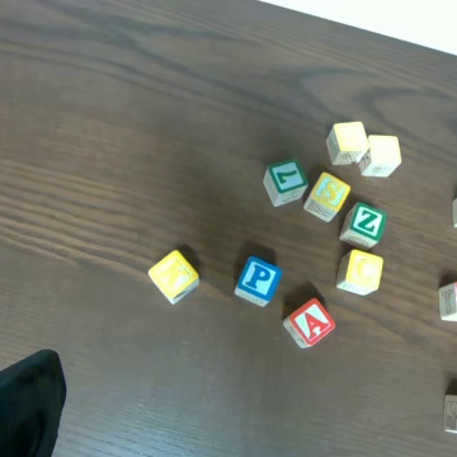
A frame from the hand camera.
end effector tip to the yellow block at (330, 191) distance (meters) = 0.30
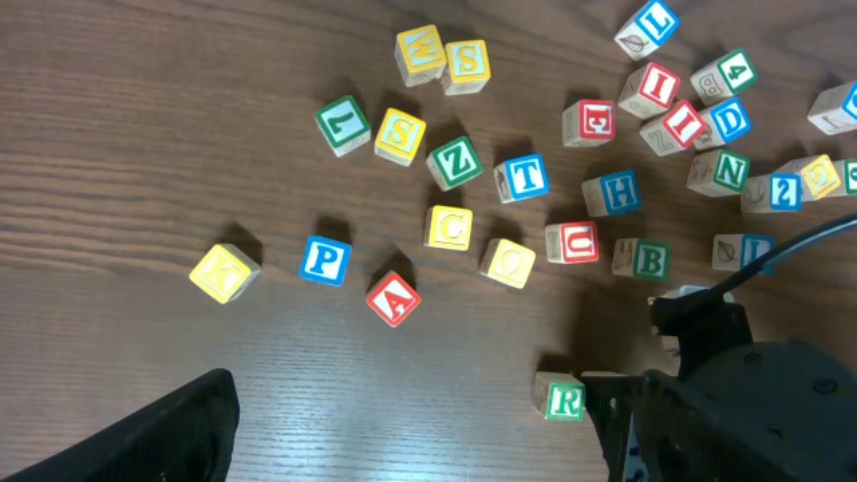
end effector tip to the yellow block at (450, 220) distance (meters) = 0.23
